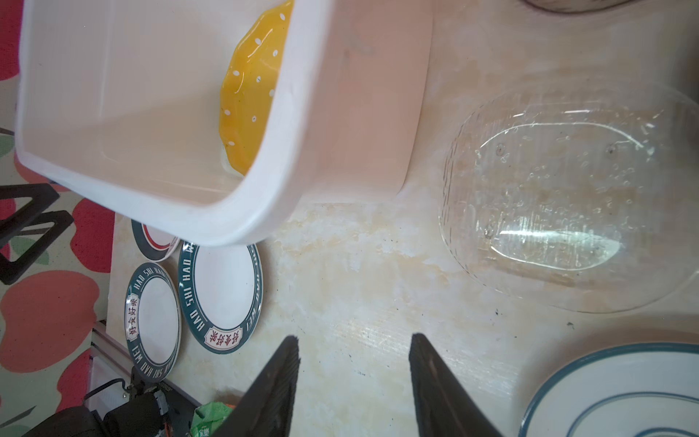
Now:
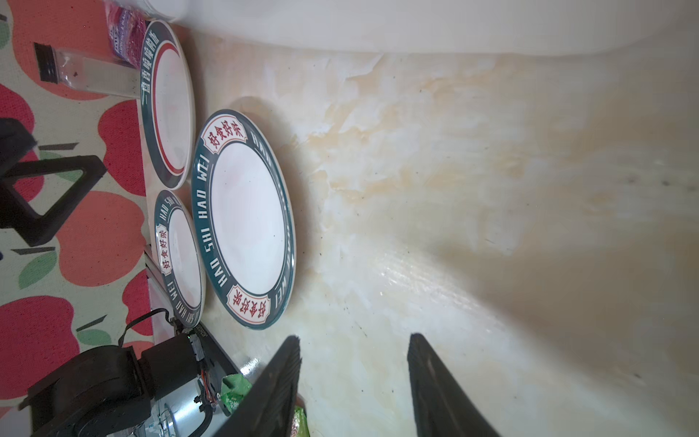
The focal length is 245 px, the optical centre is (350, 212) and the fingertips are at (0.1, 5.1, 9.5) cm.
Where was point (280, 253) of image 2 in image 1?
[251, 293]
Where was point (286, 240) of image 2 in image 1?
[256, 284]
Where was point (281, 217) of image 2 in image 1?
[252, 270]
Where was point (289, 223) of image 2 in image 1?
[259, 272]
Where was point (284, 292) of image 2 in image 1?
[253, 318]
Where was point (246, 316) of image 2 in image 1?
[222, 346]
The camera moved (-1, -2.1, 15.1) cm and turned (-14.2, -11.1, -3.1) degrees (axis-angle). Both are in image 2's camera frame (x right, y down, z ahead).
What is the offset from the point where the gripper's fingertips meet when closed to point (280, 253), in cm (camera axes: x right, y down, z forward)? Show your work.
Match in image 1: (251, 293)
Lens distortion: small, but non-square pixels can throw off triangulation
Depth by eye ≈ 20.6 cm
Right of the camera ≈ -5.9 cm
Down from the camera ≈ 3.2 cm
Offset = (right, down, depth) - fingertips = (-5.9, 3.2, 20.6) - (0.1, 5.1, 9.5) = (-6.0, -1.9, 11.1) cm
Would closing now pinch that exact spot? no
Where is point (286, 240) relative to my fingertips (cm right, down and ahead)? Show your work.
Match in image 1: (256, 284)
Lens distortion: small, but non-square pixels can throw off triangulation
Depth by eye ≈ 17.5 cm
Right of the camera = (x - centre x) * depth / focal length = (286 - 350) * 17.5 / 245 = -4.6 cm
Down from the camera = (y - centre y) * depth / focal length = (240 - 212) * 17.5 / 245 = 2.0 cm
Offset = (right, down, depth) - fingertips = (-4.6, 2.0, 17.5) - (0.1, 5.1, 9.5) = (-4.7, -3.1, 8.0) cm
Would closing now pinch that exact spot? no
